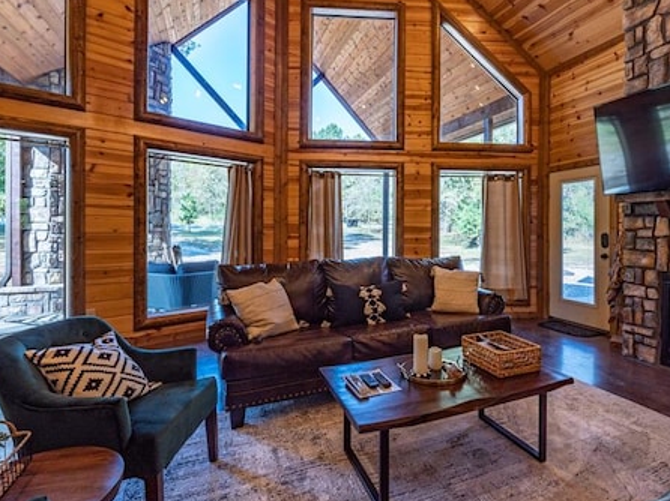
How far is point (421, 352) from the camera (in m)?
2.252
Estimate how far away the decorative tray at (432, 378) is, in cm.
221.7
